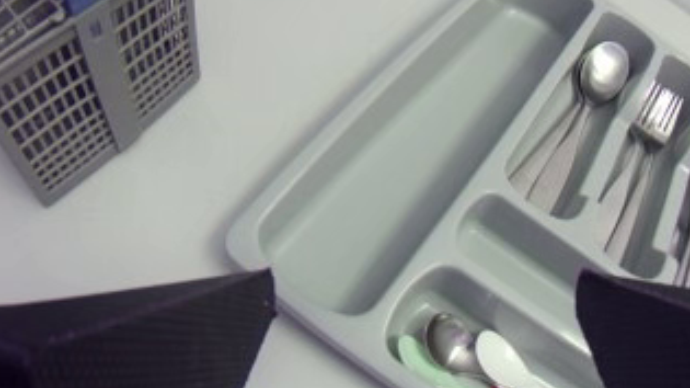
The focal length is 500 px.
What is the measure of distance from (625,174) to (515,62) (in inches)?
5.14

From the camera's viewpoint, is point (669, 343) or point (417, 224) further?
point (417, 224)

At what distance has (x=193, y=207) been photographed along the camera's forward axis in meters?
0.293

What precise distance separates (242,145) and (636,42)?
0.334m

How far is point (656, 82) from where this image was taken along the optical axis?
1.200ft

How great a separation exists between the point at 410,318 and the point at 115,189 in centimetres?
19.4

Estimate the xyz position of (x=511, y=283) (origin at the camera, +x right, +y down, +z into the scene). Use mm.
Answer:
(97, 54, 279)

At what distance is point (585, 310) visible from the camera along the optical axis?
0.307ft

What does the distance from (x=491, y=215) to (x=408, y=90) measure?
0.347 feet

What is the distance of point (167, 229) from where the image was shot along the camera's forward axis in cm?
28.3

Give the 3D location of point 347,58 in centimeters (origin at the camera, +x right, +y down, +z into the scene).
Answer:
(0.0, -10.2, 36.6)

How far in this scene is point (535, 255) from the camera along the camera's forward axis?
0.910 feet

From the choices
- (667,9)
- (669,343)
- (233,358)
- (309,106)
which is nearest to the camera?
(669,343)

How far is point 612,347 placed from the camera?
8.2 centimetres

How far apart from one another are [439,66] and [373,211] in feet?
0.418

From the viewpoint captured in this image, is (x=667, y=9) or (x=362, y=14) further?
(x=667, y=9)

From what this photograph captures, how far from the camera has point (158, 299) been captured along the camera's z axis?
0.071 meters

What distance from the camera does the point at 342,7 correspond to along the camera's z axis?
1.296 ft

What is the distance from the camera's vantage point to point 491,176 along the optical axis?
272 mm

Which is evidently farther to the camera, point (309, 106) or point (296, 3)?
point (296, 3)

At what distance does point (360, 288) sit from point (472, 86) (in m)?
0.184

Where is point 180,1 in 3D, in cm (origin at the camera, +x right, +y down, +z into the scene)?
(-9.9, -10.8, 26.4)

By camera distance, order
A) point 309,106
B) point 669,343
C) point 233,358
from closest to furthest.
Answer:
point 669,343, point 233,358, point 309,106
